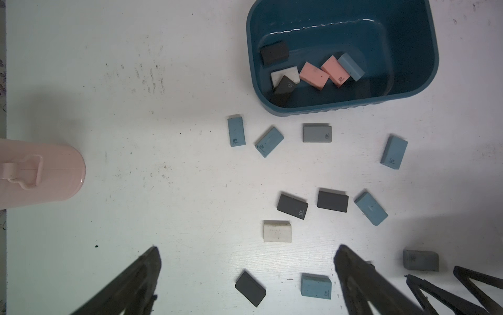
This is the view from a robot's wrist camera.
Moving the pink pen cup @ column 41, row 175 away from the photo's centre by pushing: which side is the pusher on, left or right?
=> right
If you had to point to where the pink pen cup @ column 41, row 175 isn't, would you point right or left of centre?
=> right
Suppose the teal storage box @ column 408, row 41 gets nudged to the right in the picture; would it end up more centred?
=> no
